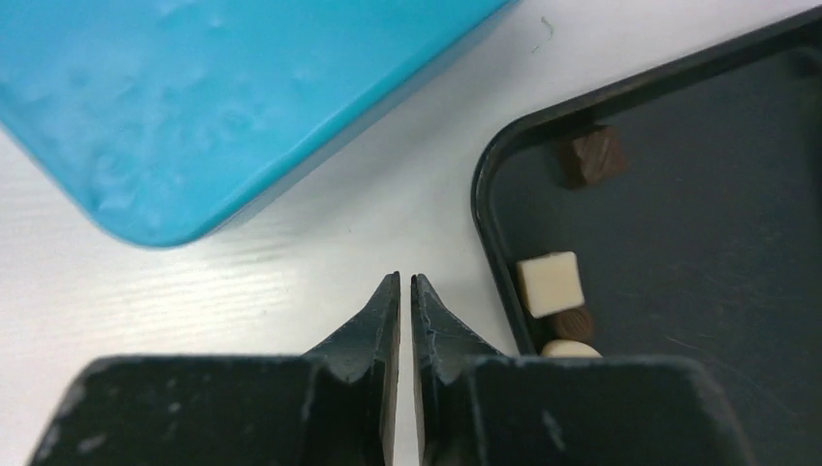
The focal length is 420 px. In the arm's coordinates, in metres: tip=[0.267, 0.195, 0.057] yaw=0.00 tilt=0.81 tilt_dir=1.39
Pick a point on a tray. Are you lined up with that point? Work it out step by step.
Tray: pixel (692, 233)
Spot straight below the gripper: (385, 260)
Error right in the image ~ 0.166 m
Error up in the image ~ 0.011 m
Image right, in the arm's axes = (cos(yaw), sin(yaw)) = (cos(0.00), sin(0.00)) = (1.000, 0.000)
Image up, in the arm's axes = (-sin(yaw), cos(yaw)) = (0.000, 1.000)
Move = error right * image right + error up * image up = 0.166 * (1.000, 0.000) + 0.011 * (0.000, 1.000) = (0.166, 0.011) m
New position = tip + move = (0.267, 0.195) + (0.166, 0.011) = (0.433, 0.206) m
Length of the move = sqrt(0.166**2 + 0.011**2) = 0.166 m
Lined up (within 0.02 m)? 0.166 >= 0.02, so no
